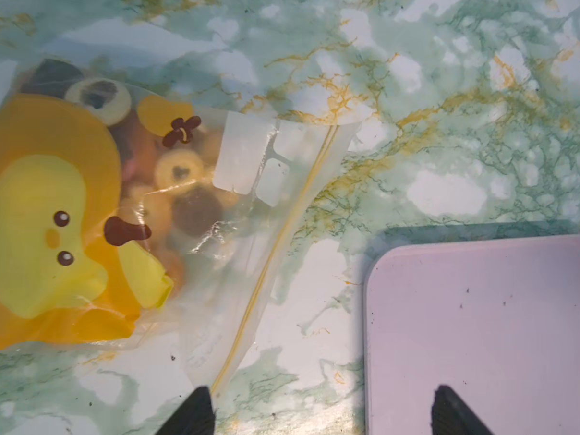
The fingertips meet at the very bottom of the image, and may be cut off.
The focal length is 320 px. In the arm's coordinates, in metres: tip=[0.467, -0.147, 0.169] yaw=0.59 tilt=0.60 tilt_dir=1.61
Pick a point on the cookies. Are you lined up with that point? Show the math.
Cookies: pixel (185, 169)
Going straight down, the gripper lands at: (246, 300)
Error right in the image ≈ -0.042 m
Error up in the image ≈ 0.082 m
Image right, in the arm's axes = (cos(yaw), sin(yaw)) = (cos(0.59), sin(0.59)) = (0.831, 0.556)
Image up, in the arm's axes = (-sin(yaw), cos(yaw)) = (-0.556, 0.831)
Move = error right · image right + error up · image up = -0.042 · (0.831, 0.556) + 0.082 · (-0.556, 0.831) = (-0.080, 0.045) m
Target = tip + move = (0.467, -0.147) + (-0.080, 0.045) = (0.387, -0.102) m
Distance to move = √((-0.080)² + 0.045²) = 0.092 m
Lined up (within 0.02 m)? 0.092 ≥ 0.02, so no
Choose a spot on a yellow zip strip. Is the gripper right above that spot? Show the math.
Yellow zip strip: pixel (261, 279)
Going straight down, the gripper lands at: (246, 300)
Error right in the image ≈ 0.011 m
Error up in the image ≈ 0.014 m
Image right, in the arm's axes = (cos(yaw), sin(yaw)) = (cos(0.59), sin(0.59)) = (0.831, 0.556)
Image up, in the arm's axes = (-sin(yaw), cos(yaw)) = (-0.556, 0.831)
Move = error right · image right + error up · image up = 0.011 · (0.831, 0.556) + 0.014 · (-0.556, 0.831) = (0.001, 0.018) m
Target = tip + move = (0.467, -0.147) + (0.001, 0.018) = (0.468, -0.129) m
Distance to move = √(0.001² + 0.018²) = 0.018 m
Lined up (within 0.02 m)? 0.018 < 0.02, so yes
